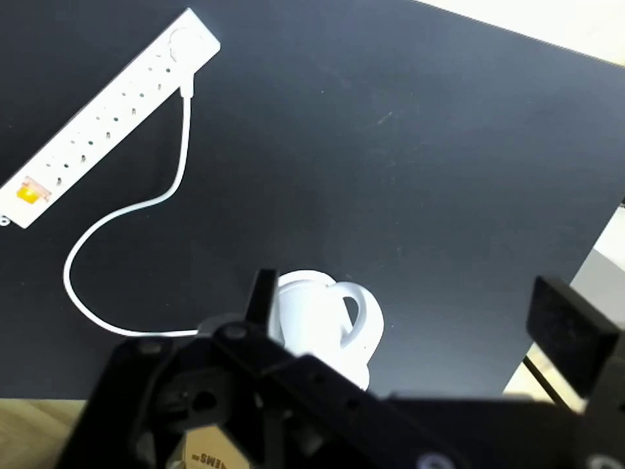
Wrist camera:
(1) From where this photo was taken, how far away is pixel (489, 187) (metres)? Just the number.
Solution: 0.725
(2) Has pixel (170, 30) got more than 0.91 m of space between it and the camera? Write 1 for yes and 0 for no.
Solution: 0
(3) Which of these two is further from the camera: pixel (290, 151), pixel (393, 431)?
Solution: pixel (290, 151)
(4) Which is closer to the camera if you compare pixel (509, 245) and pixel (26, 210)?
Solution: pixel (26, 210)
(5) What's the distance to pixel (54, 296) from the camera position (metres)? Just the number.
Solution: 0.677
